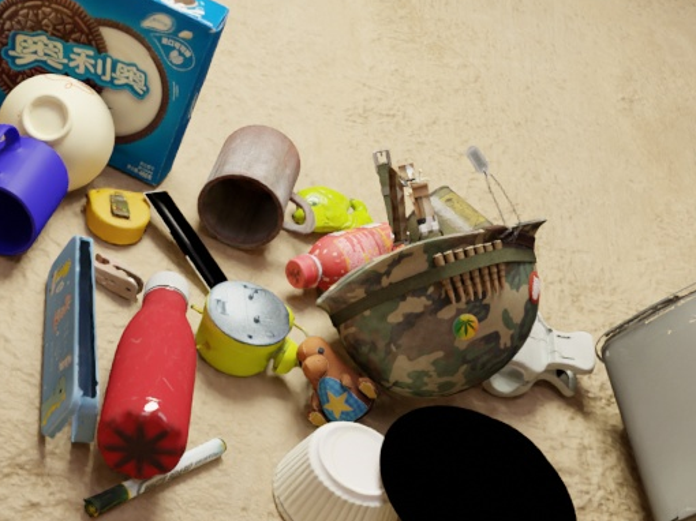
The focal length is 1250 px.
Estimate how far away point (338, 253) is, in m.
1.252
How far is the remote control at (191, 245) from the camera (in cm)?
124.0
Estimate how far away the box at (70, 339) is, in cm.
108.1
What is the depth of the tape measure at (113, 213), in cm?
123.6
